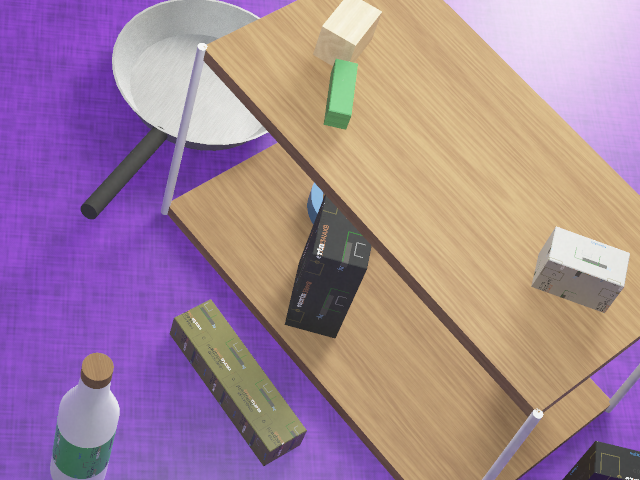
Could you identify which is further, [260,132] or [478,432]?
[260,132]

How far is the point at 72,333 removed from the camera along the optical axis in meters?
1.648

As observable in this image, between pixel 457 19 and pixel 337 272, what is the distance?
0.313 metres

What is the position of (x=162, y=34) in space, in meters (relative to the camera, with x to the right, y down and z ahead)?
(-0.207, -0.270, 1.907)

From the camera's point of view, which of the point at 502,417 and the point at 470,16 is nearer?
the point at 502,417

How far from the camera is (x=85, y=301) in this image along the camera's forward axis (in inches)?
65.92

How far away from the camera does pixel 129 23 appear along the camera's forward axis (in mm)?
1859

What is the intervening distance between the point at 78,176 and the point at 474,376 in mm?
535

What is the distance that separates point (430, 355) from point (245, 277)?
237 mm

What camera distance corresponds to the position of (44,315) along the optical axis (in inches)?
65.07

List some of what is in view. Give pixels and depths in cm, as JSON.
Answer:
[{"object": "block", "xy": [340, 94], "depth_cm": 148.8}, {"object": "pan", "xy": [163, 84], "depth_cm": 186.9}]

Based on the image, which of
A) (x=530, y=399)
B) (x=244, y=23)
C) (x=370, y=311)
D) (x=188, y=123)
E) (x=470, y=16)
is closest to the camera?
(x=530, y=399)

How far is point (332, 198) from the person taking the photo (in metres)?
1.460

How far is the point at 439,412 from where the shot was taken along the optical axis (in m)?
1.675

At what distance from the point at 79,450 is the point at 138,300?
0.902 ft

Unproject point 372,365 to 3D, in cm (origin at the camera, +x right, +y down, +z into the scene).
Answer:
(6.1, 14.6, 169.0)

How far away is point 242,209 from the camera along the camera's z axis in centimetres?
177.2

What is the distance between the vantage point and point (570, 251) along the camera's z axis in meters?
1.407
